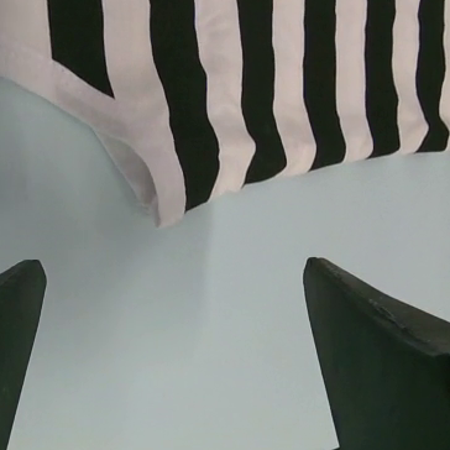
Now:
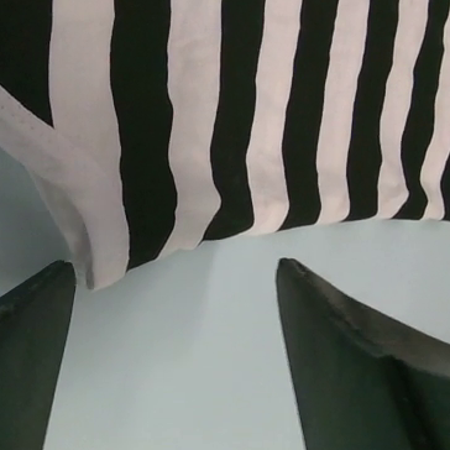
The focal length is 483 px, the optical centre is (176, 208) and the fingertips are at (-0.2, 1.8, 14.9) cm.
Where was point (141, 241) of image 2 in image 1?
[194, 183]
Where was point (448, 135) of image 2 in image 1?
out of view
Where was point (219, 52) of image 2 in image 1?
[238, 22]
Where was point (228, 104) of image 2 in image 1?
[251, 65]
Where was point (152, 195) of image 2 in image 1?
[198, 145]
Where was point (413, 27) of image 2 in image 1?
out of view
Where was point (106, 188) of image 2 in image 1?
[162, 143]
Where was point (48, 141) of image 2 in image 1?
[113, 111]
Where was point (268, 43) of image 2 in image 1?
[279, 10]
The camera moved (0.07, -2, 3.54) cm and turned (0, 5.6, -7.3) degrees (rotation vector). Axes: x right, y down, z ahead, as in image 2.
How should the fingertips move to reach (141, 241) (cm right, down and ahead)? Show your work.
In image 1: (194, 183)
Lens distortion: small
Corrected for the turn = (194, 183) rotated by (0, -5.6, 7.3) degrees = (150, 182)
Parallax in y = 182 − 241 = -59 px
Pixels from centre = 182 − 208 = -26 px
Depth = (focal length × move down − pixels from centre × move ahead) / parallax = (483 × (-2) − (-26) × 3.54) / (-59) = (-966 − (-92.04)) / (-59) = -873.96 / (-59) = 14.8 cm
Right of the camera = (x − centre x) × depth / focal length = (141 − 176) × 14.8 / 483 = -1.1 cm
Down from the camera = (y − centre y) × depth / focal length = (241 − 208) × 14.8 / 483 = 1.0 cm
From the fingertips = (right, down, depth) − fingertips = (-1.1, 1.0, 14.8) − (-0.2, 1.8, 14.9) = (-0.9, -0.8, -0.1) cm
If I closed now, would that point be between the fingertips? yes
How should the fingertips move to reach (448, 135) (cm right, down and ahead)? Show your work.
In image 1: out of view, so can't triangulate
Estimated depth ≈ 24.6 cm
Right of the camera = (x − centre x) × depth / focal length = (448 − 176) × 24.6 / 483 = 13.9 cm
Down from the camera = (y − centre y) × depth / focal length = (135 − 208) × 24.6 / 483 = -3.7 cm
From the fingertips = (right, down, depth) − fingertips = (13.9, -3.7, 24.6) − (-0.2, 1.8, 14.9) = (14.1, -5.5, 9.7) cm
If I closed now, would that point be between the fingertips? no
